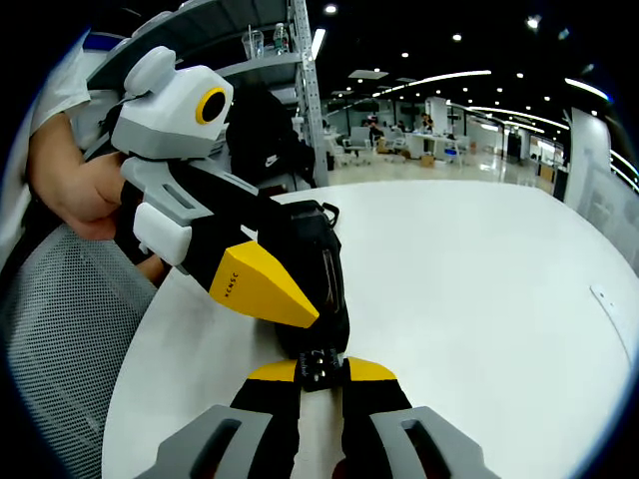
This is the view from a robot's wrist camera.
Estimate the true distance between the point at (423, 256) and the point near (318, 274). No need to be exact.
161 mm.

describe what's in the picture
A person at a white table holds a grey and black handheld device with yellow parts next to a black object, with a gripper in front and a large open office behind.

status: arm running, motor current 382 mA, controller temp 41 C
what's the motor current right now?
382 mA

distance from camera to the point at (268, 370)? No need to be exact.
90 mm.

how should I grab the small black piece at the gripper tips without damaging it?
Close the yellow-tipped fingers gently on its sides and stop as soon as it's held.

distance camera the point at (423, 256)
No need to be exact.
224 mm.

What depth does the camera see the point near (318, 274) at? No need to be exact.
116 mm.

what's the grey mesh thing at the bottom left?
It looks like the mesh back of a chair.

